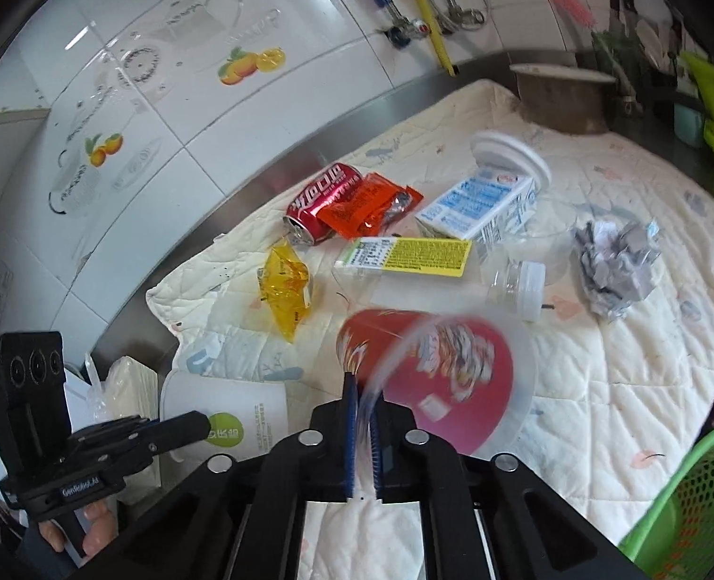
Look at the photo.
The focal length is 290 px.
Q1. I'd like the distance from the camera to the spot at (156, 244). Say it as you would aloud.
A1. Fifteen inches.

Q2. Find the distance between the spot at (176, 409) and the camera. Say it as you would aloud.
A2. Six inches.

Q3. Let me check the distance from the spot at (318, 380) to the spot at (260, 376). Say it as you would aloud.
A3. Three inches.

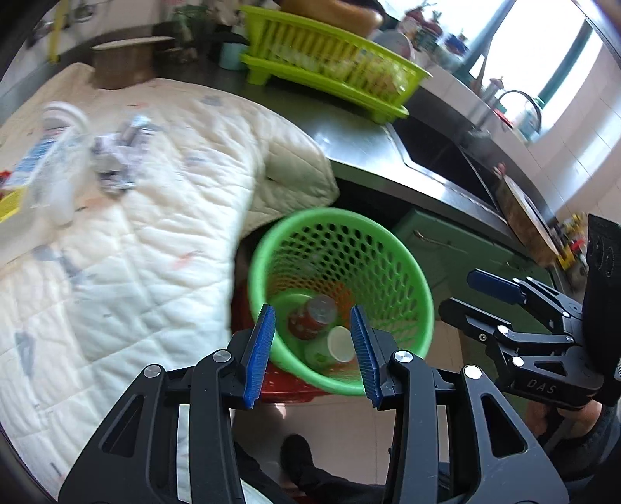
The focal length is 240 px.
Q4. I'd like the distance from the camera to the spot at (393, 93). Say it as you would aloud.
A4. Seventeen inches.

Q5. Find the distance between the spot at (441, 251) and the camera. Say it as you would aloud.
A5. Twenty-two inches.

Q6. Let me check the distance from the spot at (345, 333) to the spot at (184, 122). Say it as you would aloud.
A6. Seventeen inches.

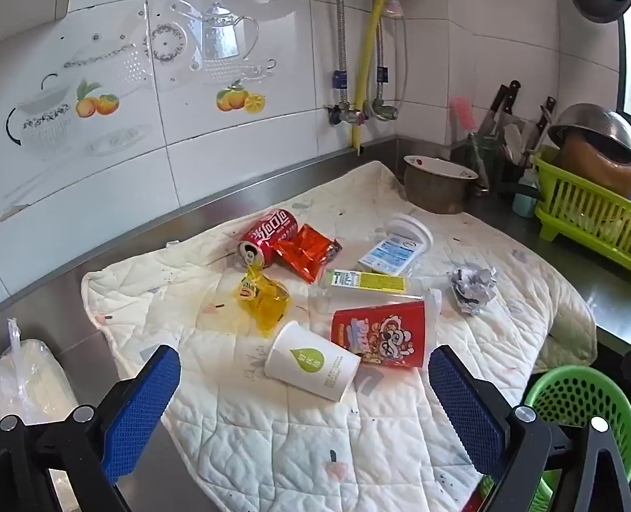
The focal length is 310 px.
Q7. I'd like the distance from the camera to the spot at (121, 209). Say it as you would aloud.
A7. Sixteen inches.

Q8. Find the distance between the spot at (249, 224) and the camera. Say it as you would aloud.
A8. Twenty-two inches.

Q9. Let me check the distance from the spot at (404, 98) to the spot at (143, 44). Say it as you would aloud.
A9. Twenty-seven inches.

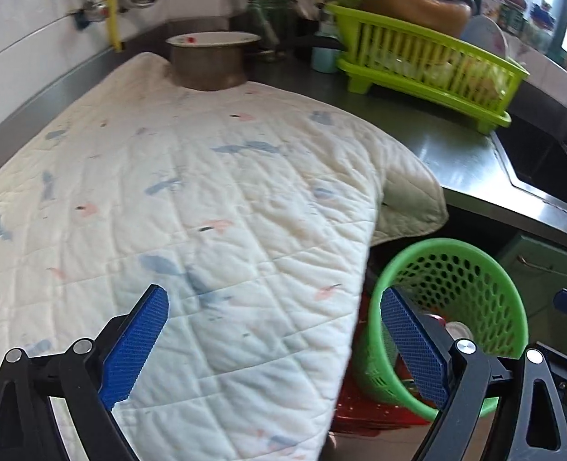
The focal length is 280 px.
Q10. I'd like the distance from the camera to the spot at (372, 252). Say it as you would aloud.
A10. Twenty-one inches.

Q11. Find the distance between the spot at (149, 415) and the camera. Say it as you would aloud.
A11. Seven inches.

Q12. Let me check the distance from the spot at (372, 224) to the spot at (234, 191). Say it as you would aloud.
A12. Seven inches.

